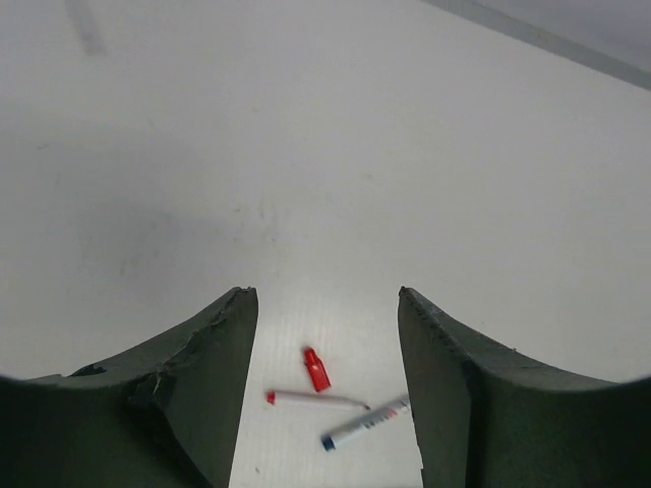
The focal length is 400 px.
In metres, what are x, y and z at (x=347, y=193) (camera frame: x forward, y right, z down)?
(0.344, 0.018, -0.047)

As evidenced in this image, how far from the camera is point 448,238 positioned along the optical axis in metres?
0.370

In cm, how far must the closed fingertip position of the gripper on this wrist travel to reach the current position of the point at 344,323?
19.3

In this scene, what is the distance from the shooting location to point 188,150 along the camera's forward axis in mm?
307

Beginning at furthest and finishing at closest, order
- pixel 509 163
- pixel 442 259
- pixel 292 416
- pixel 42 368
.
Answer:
1. pixel 509 163
2. pixel 442 259
3. pixel 292 416
4. pixel 42 368

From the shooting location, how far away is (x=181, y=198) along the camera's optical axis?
30.4cm

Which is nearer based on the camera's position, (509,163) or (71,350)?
(71,350)

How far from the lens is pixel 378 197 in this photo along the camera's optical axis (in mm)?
352

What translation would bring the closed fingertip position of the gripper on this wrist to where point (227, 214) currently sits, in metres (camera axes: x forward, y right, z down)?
(0.164, -0.078, -0.045)

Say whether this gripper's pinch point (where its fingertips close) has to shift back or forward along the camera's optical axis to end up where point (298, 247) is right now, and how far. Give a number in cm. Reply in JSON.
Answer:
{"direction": "forward", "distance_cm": 17.9}

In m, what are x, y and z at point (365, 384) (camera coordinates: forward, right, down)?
(0.339, 0.034, 0.117)

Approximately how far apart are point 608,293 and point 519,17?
308mm

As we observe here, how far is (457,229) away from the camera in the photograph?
373 mm

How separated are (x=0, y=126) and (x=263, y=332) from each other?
0.236 m

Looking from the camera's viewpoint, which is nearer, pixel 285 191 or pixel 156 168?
pixel 156 168

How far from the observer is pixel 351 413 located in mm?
333

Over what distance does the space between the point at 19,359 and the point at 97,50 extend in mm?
227

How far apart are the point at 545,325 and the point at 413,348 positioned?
345 mm

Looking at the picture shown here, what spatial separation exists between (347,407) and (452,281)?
0.147 m

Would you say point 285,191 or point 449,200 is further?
point 449,200

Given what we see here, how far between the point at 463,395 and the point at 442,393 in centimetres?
1.5

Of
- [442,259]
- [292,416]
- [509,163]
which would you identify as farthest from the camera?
[509,163]

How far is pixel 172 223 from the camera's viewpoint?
0.302m

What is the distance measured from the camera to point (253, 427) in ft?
1.022

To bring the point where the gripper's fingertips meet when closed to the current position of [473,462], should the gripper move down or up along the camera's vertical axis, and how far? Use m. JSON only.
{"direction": "down", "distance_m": 0.020}

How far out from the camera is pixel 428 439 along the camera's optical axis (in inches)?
3.91

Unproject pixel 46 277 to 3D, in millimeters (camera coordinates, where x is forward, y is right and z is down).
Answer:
(276, -196, 20)
